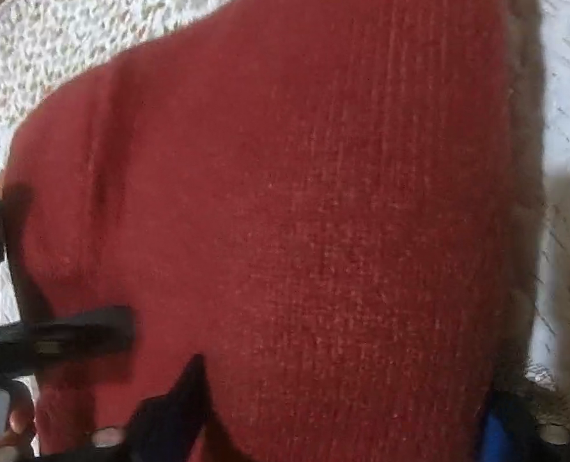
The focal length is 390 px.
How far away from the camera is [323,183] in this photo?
0.08 m

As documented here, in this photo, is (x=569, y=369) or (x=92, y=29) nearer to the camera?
(x=569, y=369)

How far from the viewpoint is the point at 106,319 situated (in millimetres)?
145

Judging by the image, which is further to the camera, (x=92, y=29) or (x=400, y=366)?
(x=92, y=29)

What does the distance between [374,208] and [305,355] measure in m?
0.03

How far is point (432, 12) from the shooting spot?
7.3 cm

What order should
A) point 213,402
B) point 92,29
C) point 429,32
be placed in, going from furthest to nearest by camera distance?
point 92,29
point 213,402
point 429,32

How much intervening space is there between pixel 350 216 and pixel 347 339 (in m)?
0.03

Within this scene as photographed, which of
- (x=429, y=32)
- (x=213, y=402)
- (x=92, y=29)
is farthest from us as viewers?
(x=92, y=29)

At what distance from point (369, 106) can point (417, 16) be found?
25mm

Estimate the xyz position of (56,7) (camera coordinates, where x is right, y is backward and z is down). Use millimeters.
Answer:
(-264, -333, -252)

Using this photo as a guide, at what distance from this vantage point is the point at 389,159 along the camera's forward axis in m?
0.08

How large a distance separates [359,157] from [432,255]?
25mm

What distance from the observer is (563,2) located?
8.2 cm

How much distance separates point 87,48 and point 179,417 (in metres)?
0.34

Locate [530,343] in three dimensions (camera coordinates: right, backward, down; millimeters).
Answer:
(64, -85, 29)

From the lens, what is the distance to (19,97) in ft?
1.16

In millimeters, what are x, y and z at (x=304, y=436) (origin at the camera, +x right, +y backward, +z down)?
(4, -81, 47)

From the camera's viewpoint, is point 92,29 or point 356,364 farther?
point 92,29

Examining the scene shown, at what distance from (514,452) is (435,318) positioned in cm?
3.4

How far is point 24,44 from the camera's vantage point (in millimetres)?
349

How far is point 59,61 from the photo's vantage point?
1.101 ft

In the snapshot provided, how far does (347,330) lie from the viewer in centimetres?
7.6
